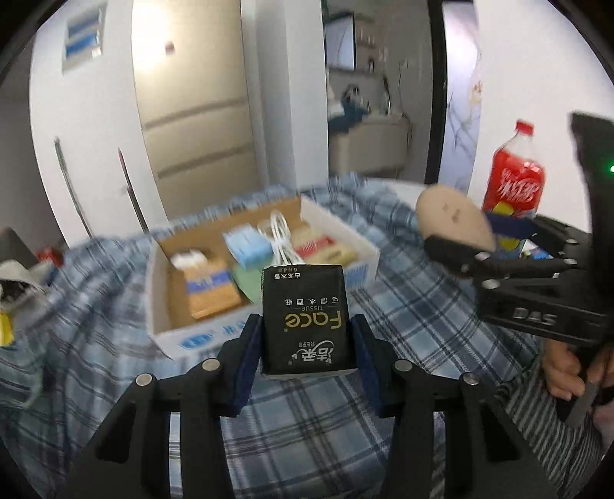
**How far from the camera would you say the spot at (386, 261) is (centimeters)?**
29.7

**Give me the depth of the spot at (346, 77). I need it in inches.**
60.3

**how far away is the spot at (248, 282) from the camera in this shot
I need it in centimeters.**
26.6

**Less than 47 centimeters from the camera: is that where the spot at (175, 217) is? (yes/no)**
no

